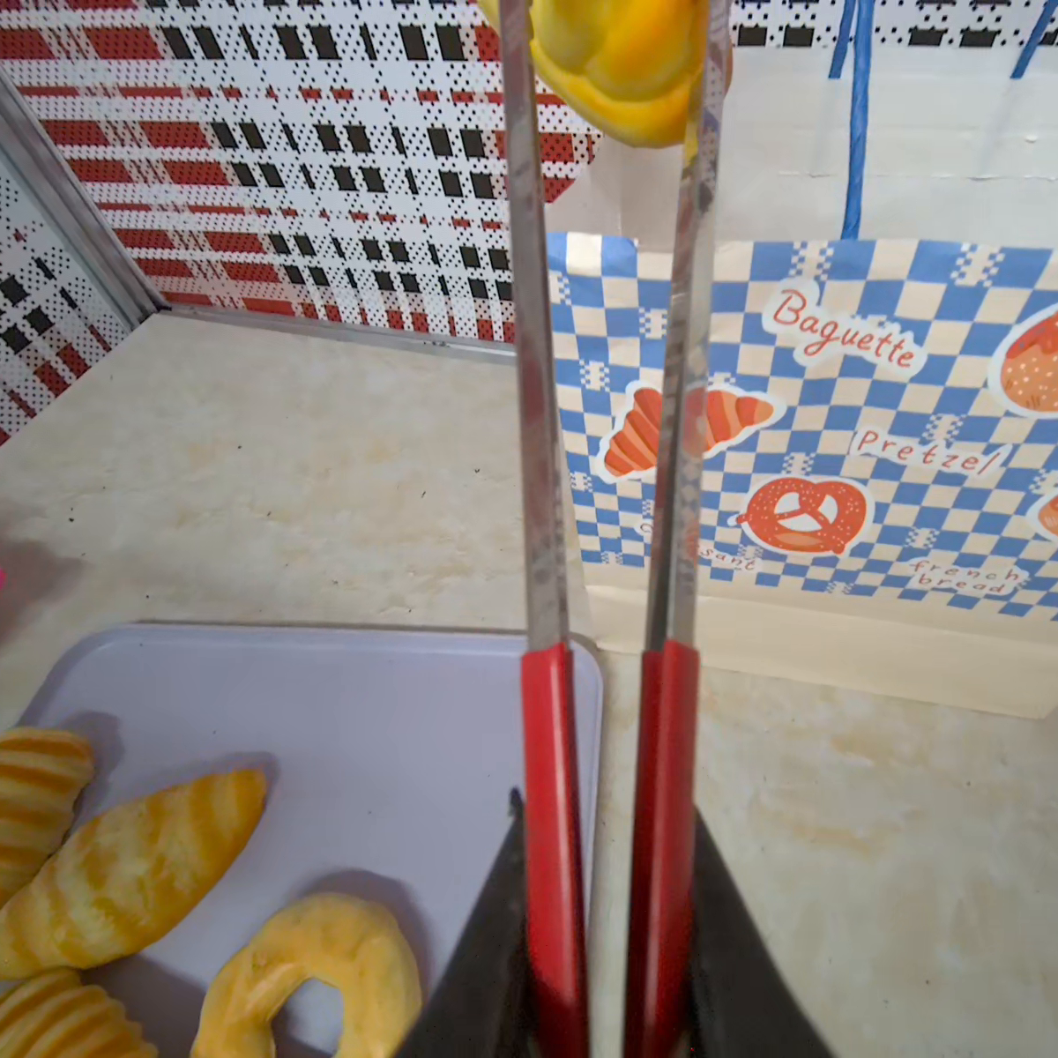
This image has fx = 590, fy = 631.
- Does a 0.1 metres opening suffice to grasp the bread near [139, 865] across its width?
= yes
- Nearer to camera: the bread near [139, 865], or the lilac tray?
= bread
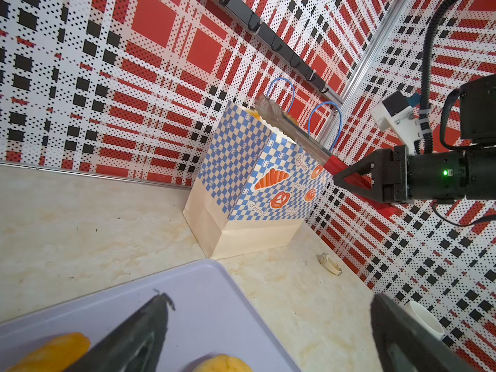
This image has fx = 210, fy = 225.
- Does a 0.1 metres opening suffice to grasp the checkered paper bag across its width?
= no
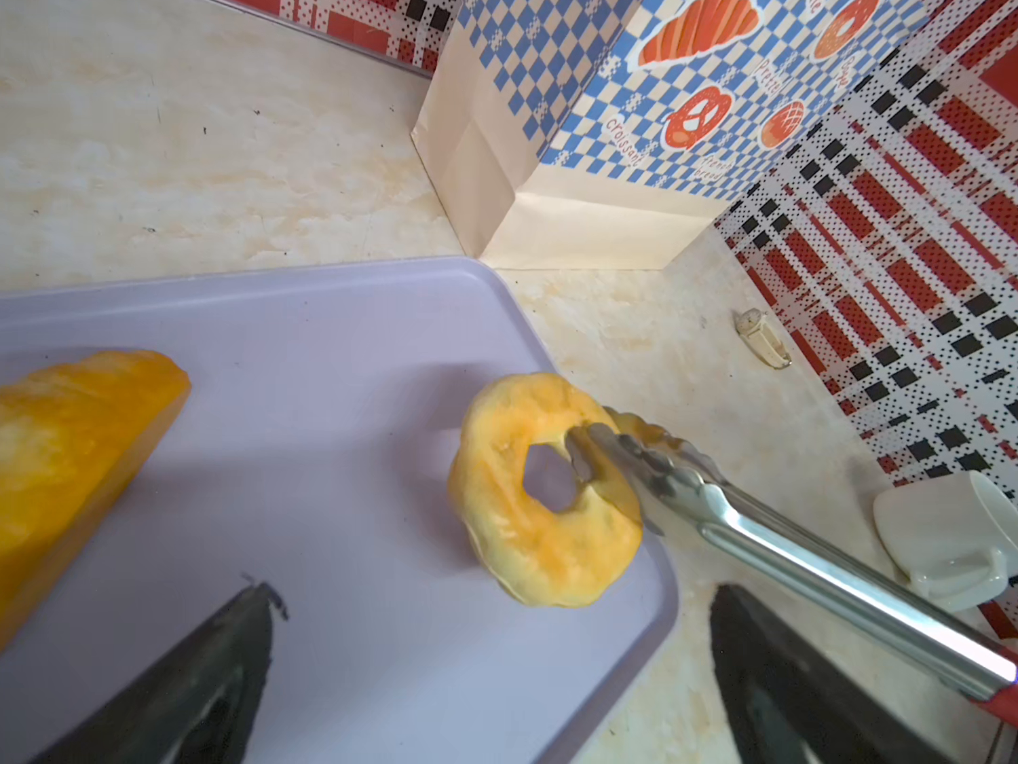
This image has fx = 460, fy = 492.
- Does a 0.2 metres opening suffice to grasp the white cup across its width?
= yes
